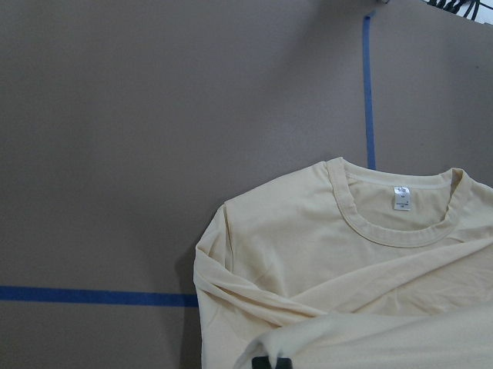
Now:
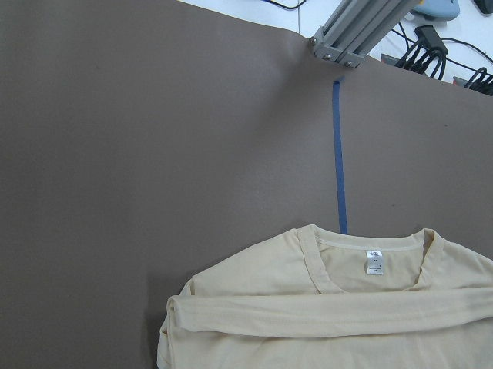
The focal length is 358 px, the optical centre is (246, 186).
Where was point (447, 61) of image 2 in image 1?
[481, 5]
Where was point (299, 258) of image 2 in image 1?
[328, 189]
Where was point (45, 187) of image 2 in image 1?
[79, 109]
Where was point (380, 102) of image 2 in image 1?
[411, 40]
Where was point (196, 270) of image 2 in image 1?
[227, 196]
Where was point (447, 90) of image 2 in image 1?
[478, 30]
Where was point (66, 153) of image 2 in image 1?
[98, 77]
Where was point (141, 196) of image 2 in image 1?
[173, 122]
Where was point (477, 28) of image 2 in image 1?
out of view
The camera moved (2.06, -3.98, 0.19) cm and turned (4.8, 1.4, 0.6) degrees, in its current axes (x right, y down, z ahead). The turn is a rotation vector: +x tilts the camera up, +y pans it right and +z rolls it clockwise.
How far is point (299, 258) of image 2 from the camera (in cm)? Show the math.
Match in image 1: (328, 189)
Lens distortion: small
Without the rotation = (328, 189) rotated by (-4.8, -1.4, -0.6) degrees = (319, 218)
Parallax in y = 218 - 258 = -40 px
Pixels from centre = 218 - 186 = 32 px
Depth = (focal length × move down - pixels from centre × move ahead) / parallax = (358 × (-3.98) - 32 × 0.19) / (-40) = (-1424.84 - 6.08) / (-40) = -1430.92 / (-40) = 35.8 cm
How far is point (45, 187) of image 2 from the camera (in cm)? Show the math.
Match in image 1: (79, 109)
Lens distortion: small
Without the rotation = (79, 109) rotated by (-4.8, -1.4, -0.6) degrees = (70, 141)
Parallax in y = 141 - 187 = -46 px
Pixels from centre = 141 - 186 = -45 px
Depth = (focal length × move down - pixels from centre × move ahead) / parallax = (358 × (-3.98) - (-45) × 0.19) / (-46) = (-1424.84 - (-8.55)) / (-46) = -1416.29 / (-46) = 30.8 cm
